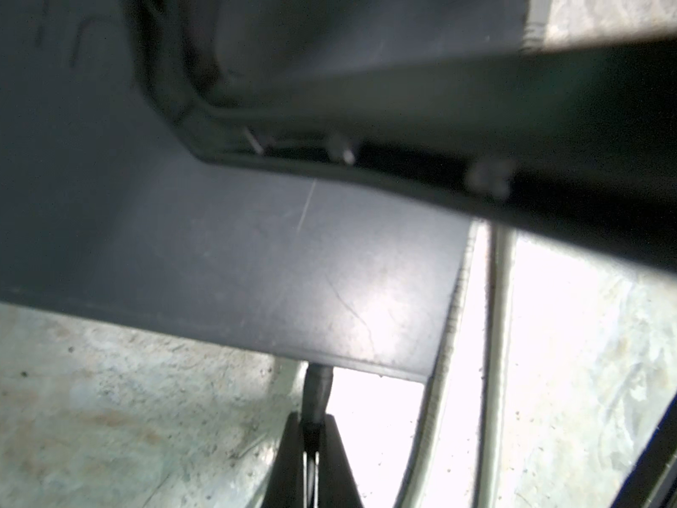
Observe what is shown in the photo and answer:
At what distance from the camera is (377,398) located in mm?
108

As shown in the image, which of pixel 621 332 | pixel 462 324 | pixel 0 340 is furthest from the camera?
pixel 621 332

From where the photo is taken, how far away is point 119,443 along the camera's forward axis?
8.1 cm

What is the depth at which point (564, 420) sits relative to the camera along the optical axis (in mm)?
140

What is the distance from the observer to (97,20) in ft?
0.211

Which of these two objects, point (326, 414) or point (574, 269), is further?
point (574, 269)

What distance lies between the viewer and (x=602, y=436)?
0.148m

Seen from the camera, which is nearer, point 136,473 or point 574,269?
point 136,473

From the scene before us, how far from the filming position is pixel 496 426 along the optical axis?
0.413ft

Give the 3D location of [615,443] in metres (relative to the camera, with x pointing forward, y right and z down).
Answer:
(0.152, 0.132, 0.085)

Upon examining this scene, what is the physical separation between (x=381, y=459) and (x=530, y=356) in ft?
0.246

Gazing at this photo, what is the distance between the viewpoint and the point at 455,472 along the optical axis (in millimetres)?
122

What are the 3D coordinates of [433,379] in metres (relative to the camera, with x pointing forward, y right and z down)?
(0.116, 0.036, 0.046)

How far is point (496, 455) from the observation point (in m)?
0.126

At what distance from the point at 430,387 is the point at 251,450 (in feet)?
0.232

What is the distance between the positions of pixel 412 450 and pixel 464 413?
0.026 meters

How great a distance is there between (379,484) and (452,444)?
0.034m
